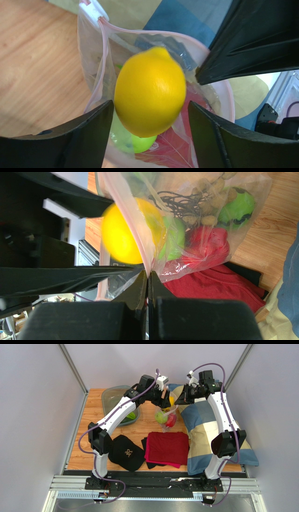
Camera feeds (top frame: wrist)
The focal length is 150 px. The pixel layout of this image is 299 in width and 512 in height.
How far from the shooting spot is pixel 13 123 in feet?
1.04

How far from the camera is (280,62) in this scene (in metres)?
0.12

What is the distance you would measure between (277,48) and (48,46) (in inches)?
16.57

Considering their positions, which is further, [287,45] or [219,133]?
[287,45]

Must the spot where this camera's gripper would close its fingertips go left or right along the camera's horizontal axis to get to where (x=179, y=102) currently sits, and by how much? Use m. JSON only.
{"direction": "right", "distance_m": 0.025}

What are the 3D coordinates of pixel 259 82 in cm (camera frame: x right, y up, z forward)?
(26.8, 0.6, 37.2)

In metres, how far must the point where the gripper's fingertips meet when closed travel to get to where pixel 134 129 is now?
0.03

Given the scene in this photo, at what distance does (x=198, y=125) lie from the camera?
0.11m

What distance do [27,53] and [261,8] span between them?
428 mm

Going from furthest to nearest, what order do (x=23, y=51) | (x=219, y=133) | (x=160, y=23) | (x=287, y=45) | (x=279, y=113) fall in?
(x=279, y=113) → (x=23, y=51) → (x=160, y=23) → (x=287, y=45) → (x=219, y=133)

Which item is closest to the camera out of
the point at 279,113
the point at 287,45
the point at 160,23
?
the point at 287,45

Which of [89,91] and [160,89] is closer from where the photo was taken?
[160,89]

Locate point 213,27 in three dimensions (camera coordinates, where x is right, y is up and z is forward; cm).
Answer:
(13.0, 12.2, 31.5)

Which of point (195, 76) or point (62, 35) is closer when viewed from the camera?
point (195, 76)

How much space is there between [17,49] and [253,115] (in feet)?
1.95

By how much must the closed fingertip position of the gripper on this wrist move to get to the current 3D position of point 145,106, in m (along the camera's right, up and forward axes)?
(-0.004, 0.003, -0.027)

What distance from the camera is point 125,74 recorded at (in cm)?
13.0

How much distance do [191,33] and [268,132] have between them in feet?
1.29

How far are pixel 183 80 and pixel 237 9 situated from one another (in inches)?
2.67

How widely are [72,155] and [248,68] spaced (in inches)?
5.59

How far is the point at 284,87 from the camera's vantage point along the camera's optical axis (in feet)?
1.90

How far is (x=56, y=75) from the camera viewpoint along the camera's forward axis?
1.157ft

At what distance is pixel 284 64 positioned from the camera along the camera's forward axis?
115 mm

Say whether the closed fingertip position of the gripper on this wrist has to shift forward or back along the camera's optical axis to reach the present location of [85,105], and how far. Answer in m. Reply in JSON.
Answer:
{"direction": "forward", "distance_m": 0.214}

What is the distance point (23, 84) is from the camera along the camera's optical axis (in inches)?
13.02

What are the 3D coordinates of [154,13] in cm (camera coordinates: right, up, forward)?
(0.6, 14.5, 30.4)

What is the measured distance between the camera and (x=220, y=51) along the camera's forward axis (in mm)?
122
